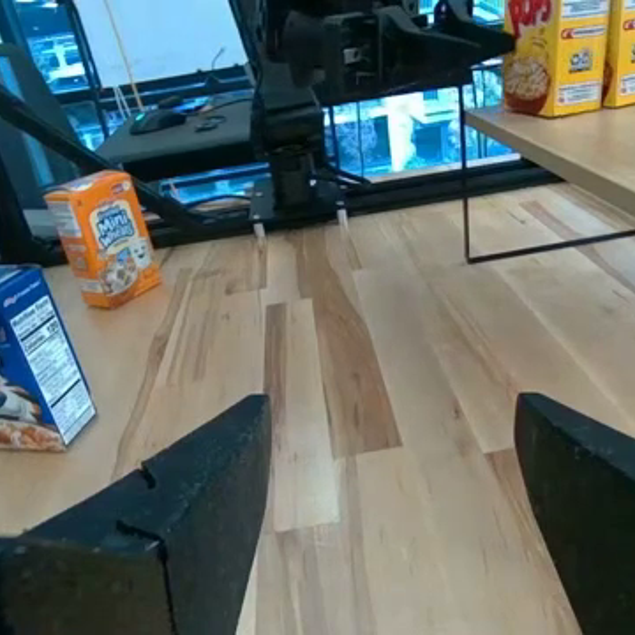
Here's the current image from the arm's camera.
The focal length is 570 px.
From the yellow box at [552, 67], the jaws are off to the left as seen in the photo.
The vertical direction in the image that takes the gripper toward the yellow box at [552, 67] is up.
